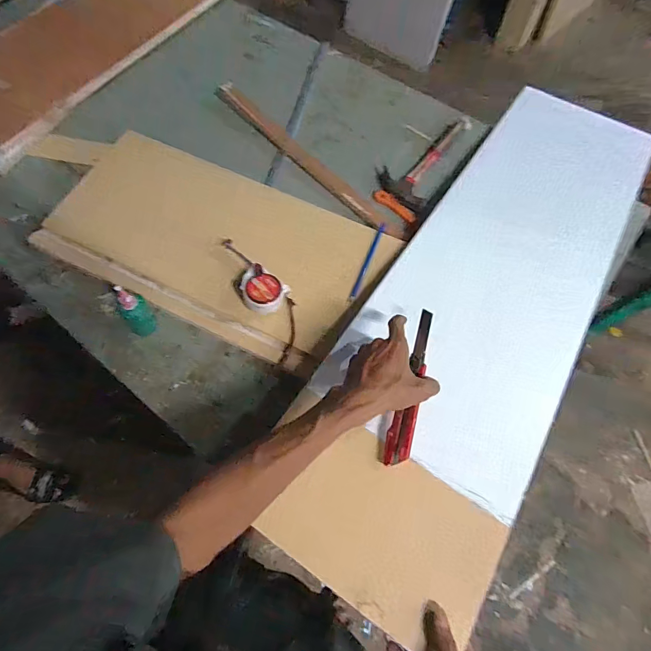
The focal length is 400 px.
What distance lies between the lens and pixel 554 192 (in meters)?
0.77

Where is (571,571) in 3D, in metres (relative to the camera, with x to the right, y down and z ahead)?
(0.708, 0.715, 1.213)

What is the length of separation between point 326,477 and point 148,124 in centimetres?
82.8

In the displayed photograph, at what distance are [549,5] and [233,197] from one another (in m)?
2.35

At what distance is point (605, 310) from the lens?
1.56m

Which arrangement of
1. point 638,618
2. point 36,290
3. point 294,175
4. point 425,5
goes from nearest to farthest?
point 36,290 < point 294,175 < point 638,618 < point 425,5

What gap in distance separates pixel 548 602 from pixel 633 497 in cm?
41.3

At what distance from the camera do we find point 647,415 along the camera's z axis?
1491 millimetres

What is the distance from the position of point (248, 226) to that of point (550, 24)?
239.7 centimetres

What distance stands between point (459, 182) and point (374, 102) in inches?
12.21

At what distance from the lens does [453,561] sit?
46.6 cm

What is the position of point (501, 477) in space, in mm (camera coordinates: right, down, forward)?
(222, 194, 527)

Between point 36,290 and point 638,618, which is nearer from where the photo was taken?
point 36,290

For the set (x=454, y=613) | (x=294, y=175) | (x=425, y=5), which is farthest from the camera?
(x=425, y=5)

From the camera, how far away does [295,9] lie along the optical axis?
2.19 m

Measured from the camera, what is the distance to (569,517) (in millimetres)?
1304

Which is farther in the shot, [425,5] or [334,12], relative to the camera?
[334,12]

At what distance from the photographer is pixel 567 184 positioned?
0.78m

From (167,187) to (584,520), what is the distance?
4.837ft

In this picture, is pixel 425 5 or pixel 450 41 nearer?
pixel 425 5

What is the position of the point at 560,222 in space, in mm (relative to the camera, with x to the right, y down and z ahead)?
(409, -181, 737)

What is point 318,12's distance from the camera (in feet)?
7.16

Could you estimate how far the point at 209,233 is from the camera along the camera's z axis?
0.72 metres
